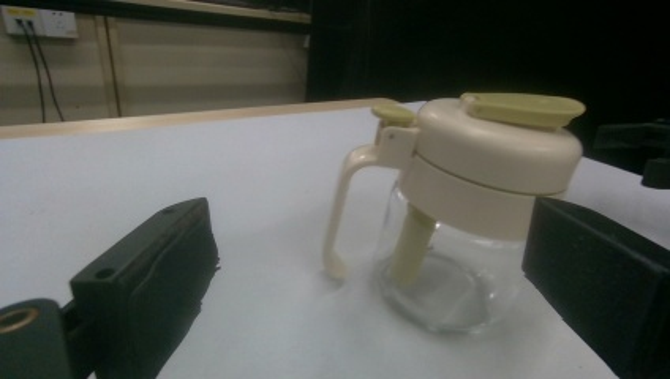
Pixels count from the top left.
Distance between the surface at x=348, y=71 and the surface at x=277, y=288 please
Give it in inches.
Roughly 60.1 in

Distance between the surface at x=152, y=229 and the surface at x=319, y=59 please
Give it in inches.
Roughly 67.5 in

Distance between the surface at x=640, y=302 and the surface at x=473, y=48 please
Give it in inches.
Roughly 47.2 in

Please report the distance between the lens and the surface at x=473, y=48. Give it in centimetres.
Roughly 108.9 cm

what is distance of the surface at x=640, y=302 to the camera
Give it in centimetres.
Roughly 5.8 cm

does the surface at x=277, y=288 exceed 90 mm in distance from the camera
Yes

